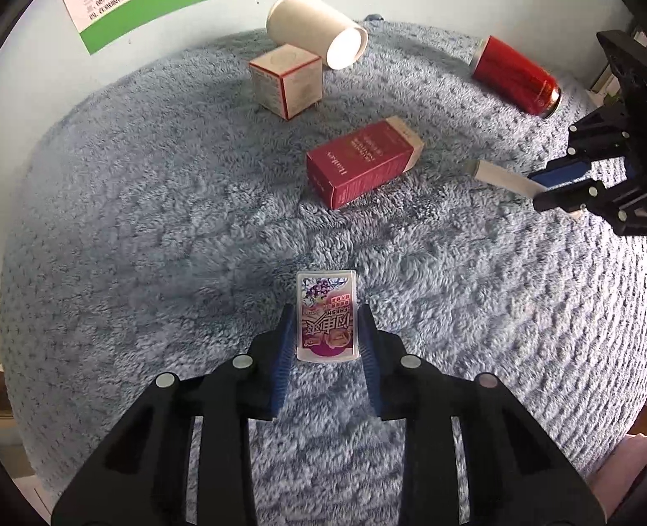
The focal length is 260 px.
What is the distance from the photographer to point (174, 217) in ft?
0.493

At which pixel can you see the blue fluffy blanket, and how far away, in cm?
[158, 243], 14.5 cm

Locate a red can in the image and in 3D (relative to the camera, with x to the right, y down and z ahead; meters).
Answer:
(516,76), at (0.205, -0.197, 0.160)

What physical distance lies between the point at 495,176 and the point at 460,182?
0.036 metres

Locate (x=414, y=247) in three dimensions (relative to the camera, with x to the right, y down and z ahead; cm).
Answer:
(5.4, -0.9, 14.7)

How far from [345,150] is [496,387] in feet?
0.439

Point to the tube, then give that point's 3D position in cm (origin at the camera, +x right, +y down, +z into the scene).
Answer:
(498, 176), at (10.8, -5.3, 12.6)

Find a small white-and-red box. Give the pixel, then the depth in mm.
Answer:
[286, 82], 142 mm

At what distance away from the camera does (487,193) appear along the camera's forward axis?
0.160 metres

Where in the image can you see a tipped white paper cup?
(318, 29)

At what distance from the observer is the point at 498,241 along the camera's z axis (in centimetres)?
15.0

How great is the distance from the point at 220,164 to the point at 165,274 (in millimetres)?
84

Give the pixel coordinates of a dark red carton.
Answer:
[363, 163]

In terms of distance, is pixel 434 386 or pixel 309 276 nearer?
pixel 434 386

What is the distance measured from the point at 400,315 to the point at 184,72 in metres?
0.323

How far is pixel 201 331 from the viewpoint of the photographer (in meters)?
0.131

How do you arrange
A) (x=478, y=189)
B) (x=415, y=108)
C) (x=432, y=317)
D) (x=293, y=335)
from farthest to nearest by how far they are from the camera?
1. (x=415, y=108)
2. (x=478, y=189)
3. (x=432, y=317)
4. (x=293, y=335)

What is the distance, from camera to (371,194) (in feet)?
0.516

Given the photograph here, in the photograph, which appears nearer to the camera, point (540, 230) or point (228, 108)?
point (540, 230)

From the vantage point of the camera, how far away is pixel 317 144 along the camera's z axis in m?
0.167

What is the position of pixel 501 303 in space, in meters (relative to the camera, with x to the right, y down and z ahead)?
(0.116, 0.028, 0.137)

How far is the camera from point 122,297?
0.441ft

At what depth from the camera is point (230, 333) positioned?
132mm
